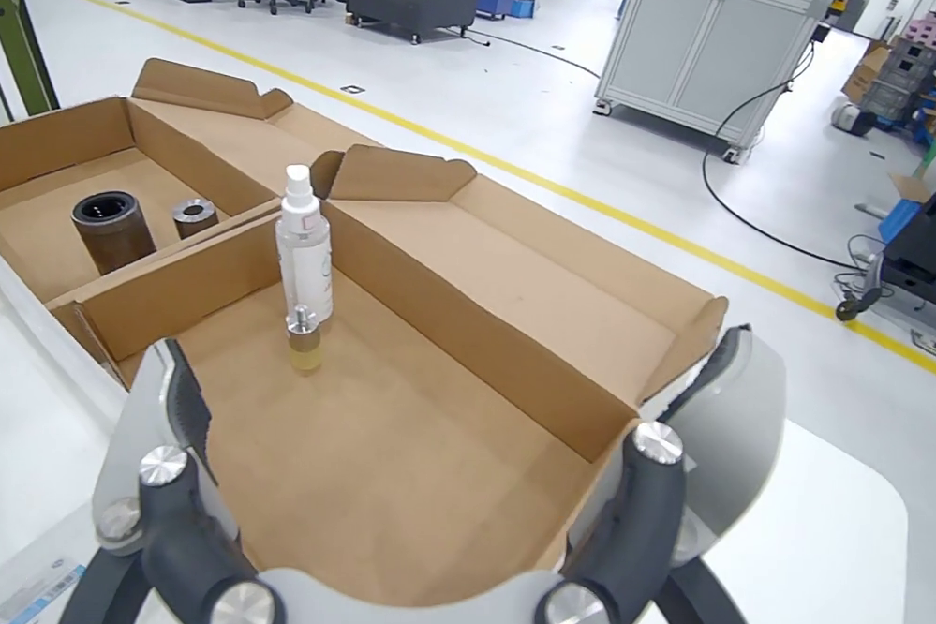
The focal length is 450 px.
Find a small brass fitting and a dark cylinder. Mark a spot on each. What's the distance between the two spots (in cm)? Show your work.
Small brass fitting: at (305, 349), depth: about 34.8 cm
Dark cylinder: at (111, 232), depth: about 36.5 cm
Offset across the image: about 19.1 cm
Depth offset = 36.5 - 34.8 = 1.7 cm
Total distance = sqrt(offset across the image^2 + depth offset^2) = sqrt(19.1^2 + 1.7^2) = 19.2 cm
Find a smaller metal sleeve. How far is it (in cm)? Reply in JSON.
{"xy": [194, 217], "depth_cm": 40.6}
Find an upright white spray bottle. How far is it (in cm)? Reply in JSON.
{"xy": [304, 245], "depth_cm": 33.3}
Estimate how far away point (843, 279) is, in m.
1.655
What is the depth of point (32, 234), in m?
0.438
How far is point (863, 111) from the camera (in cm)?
300.7
